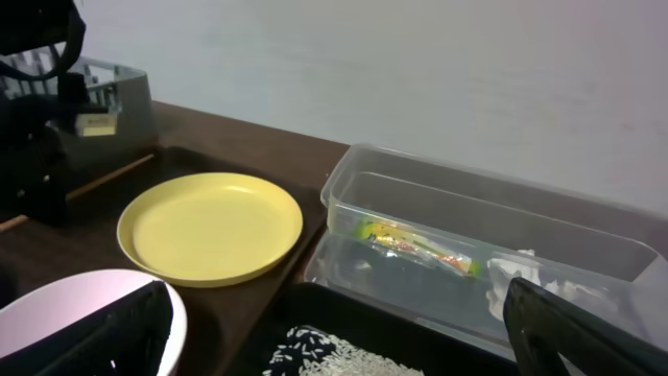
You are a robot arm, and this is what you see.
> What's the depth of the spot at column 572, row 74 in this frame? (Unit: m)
Maybe 0.487 metres.
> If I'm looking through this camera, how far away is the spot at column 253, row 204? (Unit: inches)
Approximately 16.4 inches.
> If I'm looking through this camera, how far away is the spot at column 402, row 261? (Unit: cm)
Roughly 34.6 centimetres from the viewpoint.
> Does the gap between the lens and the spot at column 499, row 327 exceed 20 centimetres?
yes
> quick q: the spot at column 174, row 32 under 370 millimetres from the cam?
no
